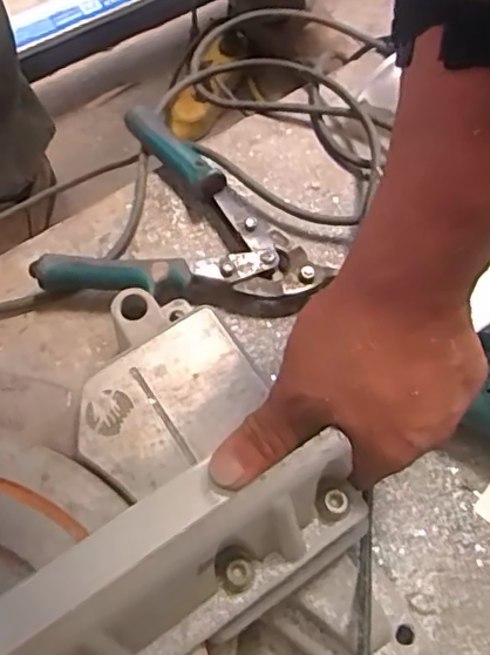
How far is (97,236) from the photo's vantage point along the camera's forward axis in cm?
47.6

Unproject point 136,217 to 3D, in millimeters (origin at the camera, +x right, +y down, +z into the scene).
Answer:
(-78, -78, 480)

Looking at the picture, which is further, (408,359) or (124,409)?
(124,409)

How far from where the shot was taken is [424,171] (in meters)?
0.24

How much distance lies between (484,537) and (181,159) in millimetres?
318

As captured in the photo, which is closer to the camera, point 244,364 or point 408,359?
point 408,359

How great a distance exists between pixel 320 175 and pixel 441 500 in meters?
0.24

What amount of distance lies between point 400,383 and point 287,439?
5.5 centimetres

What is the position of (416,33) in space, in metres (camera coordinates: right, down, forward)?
(0.062, -0.107, 0.245)

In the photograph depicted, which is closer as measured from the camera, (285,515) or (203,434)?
(285,515)

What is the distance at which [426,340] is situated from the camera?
0.28 m

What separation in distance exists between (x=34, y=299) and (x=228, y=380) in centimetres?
16.9

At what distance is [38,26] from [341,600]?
73.7 cm

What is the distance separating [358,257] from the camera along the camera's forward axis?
270 mm

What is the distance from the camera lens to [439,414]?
29.5 cm

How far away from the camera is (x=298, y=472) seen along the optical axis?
0.926 feet

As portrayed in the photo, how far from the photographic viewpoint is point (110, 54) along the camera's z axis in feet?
2.87

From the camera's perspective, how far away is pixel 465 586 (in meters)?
0.40

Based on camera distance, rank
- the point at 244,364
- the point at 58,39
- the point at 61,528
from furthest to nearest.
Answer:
the point at 58,39
the point at 244,364
the point at 61,528

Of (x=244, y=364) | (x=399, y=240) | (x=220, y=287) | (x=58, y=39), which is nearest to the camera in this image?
(x=399, y=240)

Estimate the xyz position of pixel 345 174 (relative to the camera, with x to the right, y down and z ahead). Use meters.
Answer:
(0.075, -0.114, 0.504)

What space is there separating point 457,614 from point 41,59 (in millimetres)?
780

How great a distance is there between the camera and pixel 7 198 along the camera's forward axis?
721 millimetres
